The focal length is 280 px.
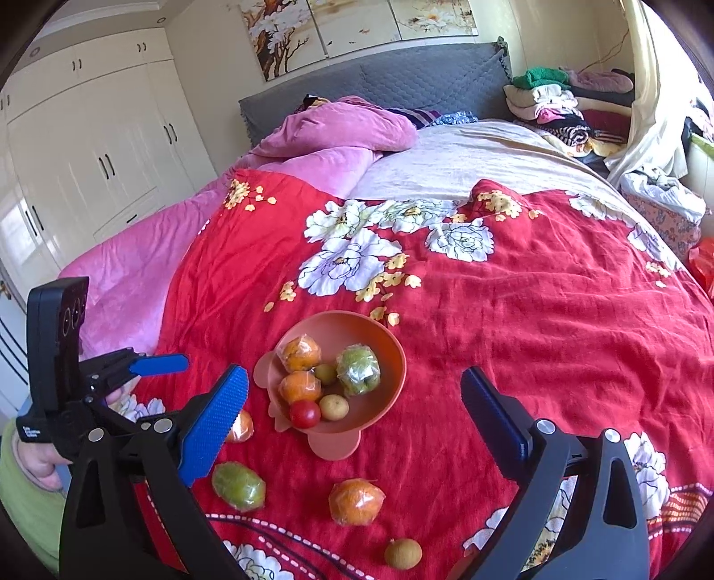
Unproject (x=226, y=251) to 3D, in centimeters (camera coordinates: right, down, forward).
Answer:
(-21.7, -7.3, 43.2)

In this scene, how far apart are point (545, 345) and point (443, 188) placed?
49.3 cm

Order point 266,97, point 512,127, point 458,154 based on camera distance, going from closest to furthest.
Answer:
1. point 458,154
2. point 512,127
3. point 266,97

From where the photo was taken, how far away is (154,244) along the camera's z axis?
426 millimetres

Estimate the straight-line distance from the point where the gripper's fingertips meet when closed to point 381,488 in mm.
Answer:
123

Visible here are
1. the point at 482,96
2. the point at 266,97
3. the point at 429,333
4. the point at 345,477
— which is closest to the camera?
the point at 345,477

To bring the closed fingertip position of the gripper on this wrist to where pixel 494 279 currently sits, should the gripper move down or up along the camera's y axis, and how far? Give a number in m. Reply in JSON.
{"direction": "up", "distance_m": 0.052}

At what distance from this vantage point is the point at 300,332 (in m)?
0.314

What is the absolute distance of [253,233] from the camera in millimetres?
460

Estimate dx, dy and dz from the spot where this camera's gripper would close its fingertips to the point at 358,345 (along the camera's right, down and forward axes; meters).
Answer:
(0.004, 0.013, 0.125)

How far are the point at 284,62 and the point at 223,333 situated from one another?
7.803ft

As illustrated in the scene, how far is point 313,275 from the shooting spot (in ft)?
1.353

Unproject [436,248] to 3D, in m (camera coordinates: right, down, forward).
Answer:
(0.115, -0.062, 0.365)

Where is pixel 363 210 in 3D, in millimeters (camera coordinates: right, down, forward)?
(21, -170, 543)

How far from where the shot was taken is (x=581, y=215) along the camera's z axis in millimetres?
346

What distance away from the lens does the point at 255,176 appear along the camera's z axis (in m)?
0.514

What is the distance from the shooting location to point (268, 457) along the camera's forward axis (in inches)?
8.53

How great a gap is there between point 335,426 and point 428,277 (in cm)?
20.6

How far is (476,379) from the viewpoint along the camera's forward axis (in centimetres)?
9.5

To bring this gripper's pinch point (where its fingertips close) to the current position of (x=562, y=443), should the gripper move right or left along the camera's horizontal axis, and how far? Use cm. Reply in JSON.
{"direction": "right", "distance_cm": 6.0}

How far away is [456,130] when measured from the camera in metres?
1.189

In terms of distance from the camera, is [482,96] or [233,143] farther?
[233,143]

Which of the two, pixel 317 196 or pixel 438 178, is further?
pixel 438 178

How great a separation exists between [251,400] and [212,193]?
46.7 cm

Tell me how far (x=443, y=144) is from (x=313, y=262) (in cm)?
88.4

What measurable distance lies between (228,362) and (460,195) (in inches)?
21.51

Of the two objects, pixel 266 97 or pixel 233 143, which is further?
pixel 233 143
